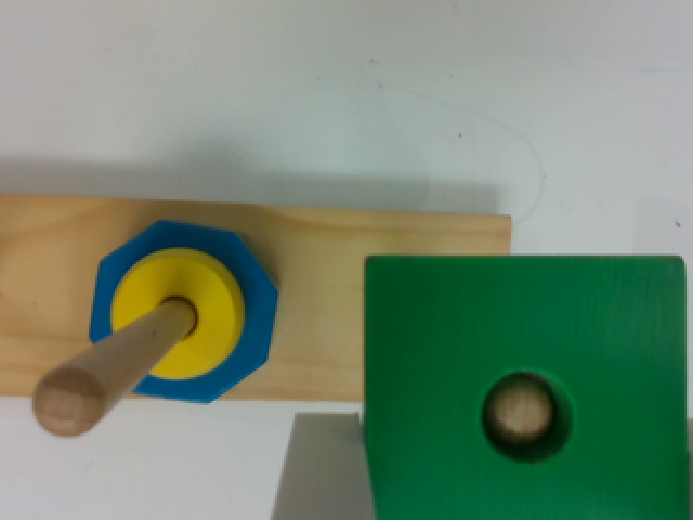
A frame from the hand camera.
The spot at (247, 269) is 5cm above the table.
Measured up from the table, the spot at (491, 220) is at 2cm.
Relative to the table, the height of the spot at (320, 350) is 2cm.
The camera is 31cm above the table.
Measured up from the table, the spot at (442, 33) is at 0cm.
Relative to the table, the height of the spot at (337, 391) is 2cm.
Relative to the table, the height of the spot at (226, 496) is 0cm.
